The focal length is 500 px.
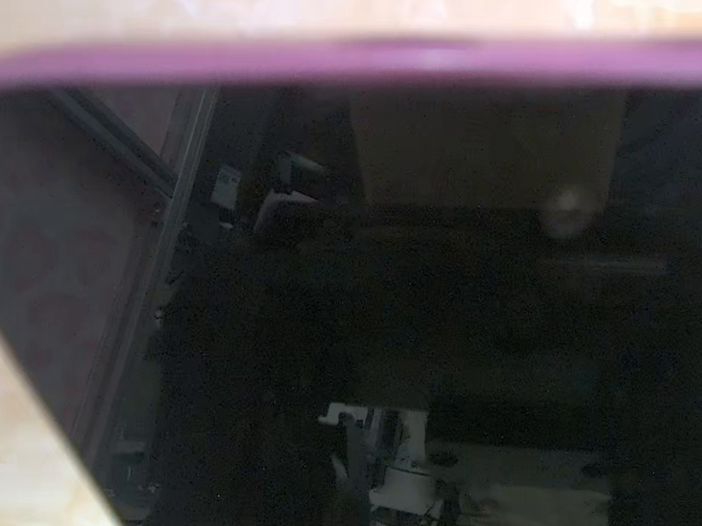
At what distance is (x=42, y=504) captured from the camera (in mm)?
206

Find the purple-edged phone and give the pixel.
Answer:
(448, 336)

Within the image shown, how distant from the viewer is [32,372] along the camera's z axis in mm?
86

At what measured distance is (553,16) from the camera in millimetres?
213

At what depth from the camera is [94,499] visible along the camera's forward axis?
20.4cm

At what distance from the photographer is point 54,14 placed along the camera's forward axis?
23.6 centimetres
